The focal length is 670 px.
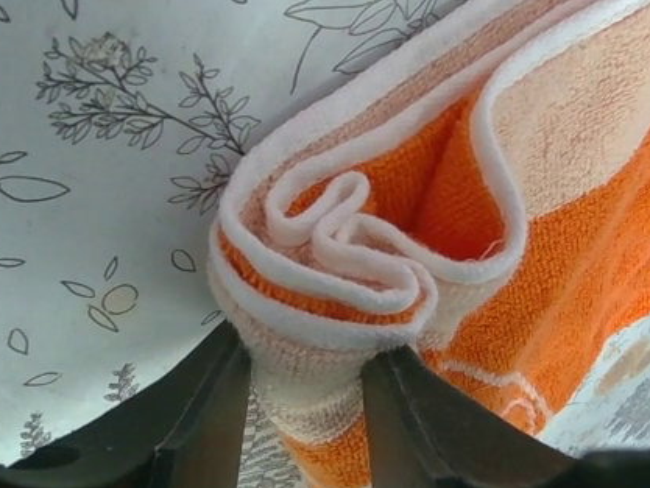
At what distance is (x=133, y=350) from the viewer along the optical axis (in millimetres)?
139

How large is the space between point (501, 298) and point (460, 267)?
47mm

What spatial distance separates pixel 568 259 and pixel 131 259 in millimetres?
121

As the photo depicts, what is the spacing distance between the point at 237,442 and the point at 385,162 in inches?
2.37

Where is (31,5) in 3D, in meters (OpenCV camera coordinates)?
(-0.039, -0.032, 0.088)

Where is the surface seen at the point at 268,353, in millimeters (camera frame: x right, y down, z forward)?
(-11, 21, 131)

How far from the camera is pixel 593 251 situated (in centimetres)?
19.7

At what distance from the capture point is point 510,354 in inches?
7.88

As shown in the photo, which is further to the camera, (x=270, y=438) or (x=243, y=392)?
(x=270, y=438)

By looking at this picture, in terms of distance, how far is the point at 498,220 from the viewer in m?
0.139

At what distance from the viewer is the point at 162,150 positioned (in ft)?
0.375

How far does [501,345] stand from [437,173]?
0.236 feet

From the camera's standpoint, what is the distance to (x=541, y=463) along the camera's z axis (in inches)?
2.83

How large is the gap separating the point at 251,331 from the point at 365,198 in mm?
34

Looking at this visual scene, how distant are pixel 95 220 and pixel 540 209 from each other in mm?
106

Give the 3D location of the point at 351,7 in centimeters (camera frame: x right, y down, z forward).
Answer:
(0.5, -4.3, 12.1)

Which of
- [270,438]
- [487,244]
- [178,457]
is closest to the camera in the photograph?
[178,457]

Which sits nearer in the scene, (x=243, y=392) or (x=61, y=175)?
(x=61, y=175)

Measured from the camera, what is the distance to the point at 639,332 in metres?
0.388

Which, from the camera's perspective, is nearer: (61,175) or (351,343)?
(61,175)

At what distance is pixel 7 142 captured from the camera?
0.097 metres

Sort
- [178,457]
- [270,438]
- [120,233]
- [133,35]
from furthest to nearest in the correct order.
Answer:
1. [270,438]
2. [120,233]
3. [133,35]
4. [178,457]

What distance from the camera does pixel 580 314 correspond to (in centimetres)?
22.3
